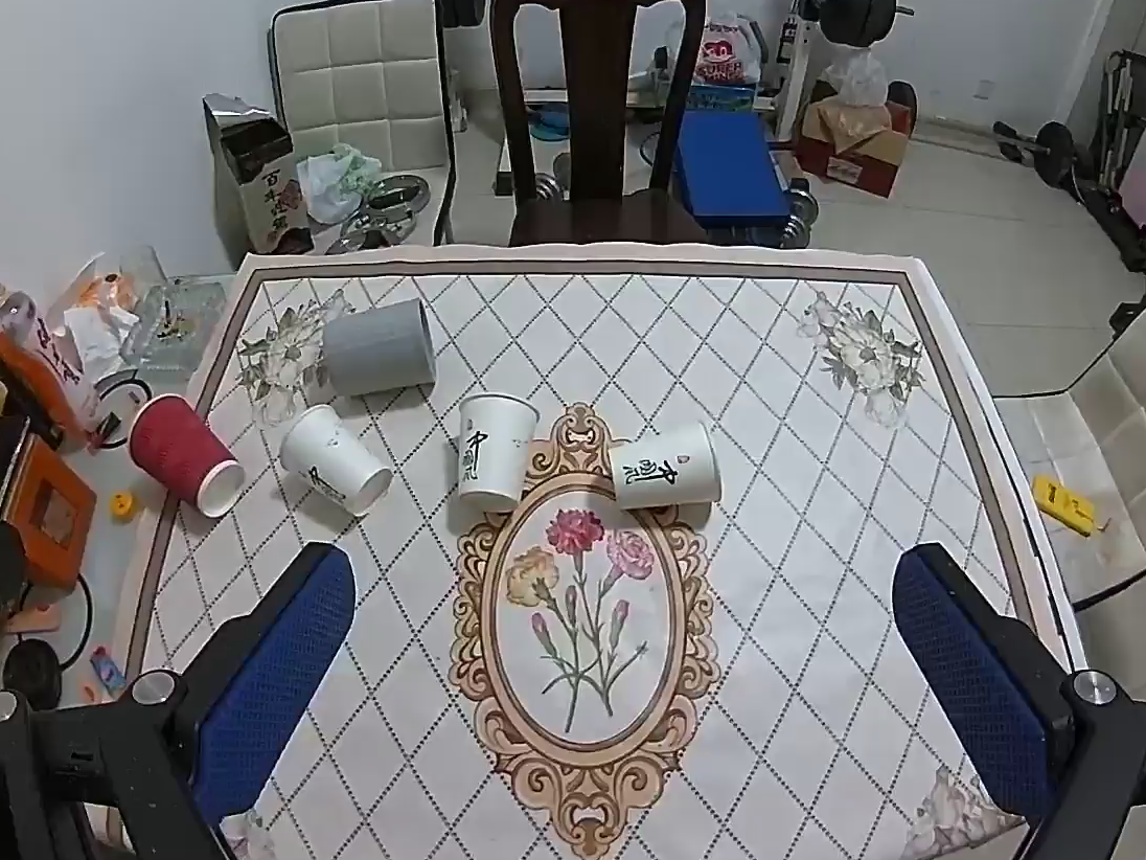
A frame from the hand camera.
(1) Work out how far the grey cup at (375, 348) is from the white paper cup at (323, 448). Answer in a sentence.
Solution: The distance is about 11.2 cm.
(2) To pick up the grey cup at (375, 348), how wide is it across? Tell me briefly.
Solution: Probably around 7.8 cm.
(3) Depth to the white paper cup at (323, 448), please. Tell me briefly.
Solution: 51.6 cm or so.
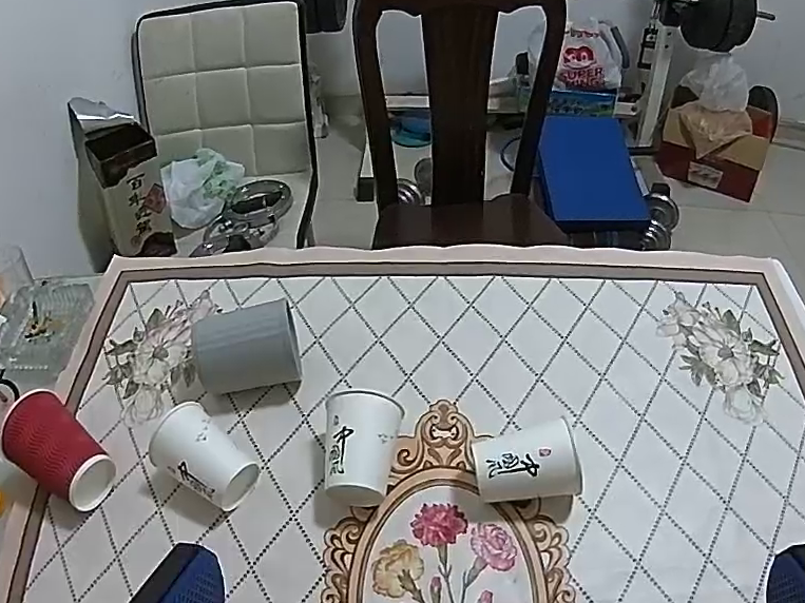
(4) Work out how far the white paper cup at (362, 420) is from the grey cup at (245, 348). Answer in a sentence.
Solution: The distance is about 14.5 cm.
(5) To pick up the white paper cup at (362, 420), how wide is it across? Tell me briefly.
Solution: Probably around 6.3 cm.
(6) Depth to the white paper cup at (362, 420), please. Tell me briefly.
Solution: 56.1 cm or so.
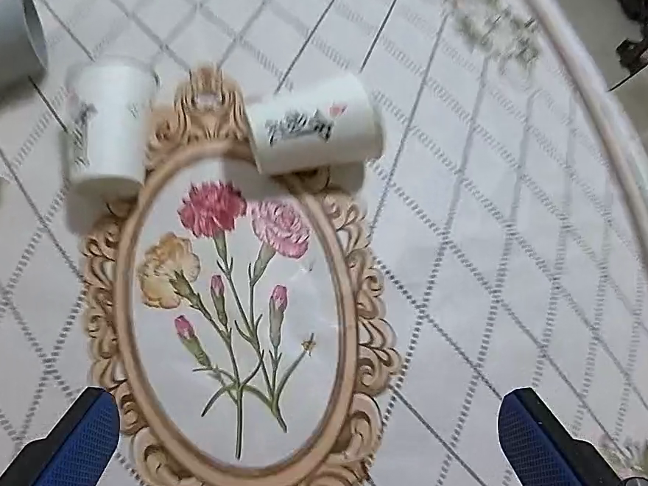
(7) Depth to the white paper cup at (330, 121), please. Tell me briefly.
Solution: 29.8 cm or so.
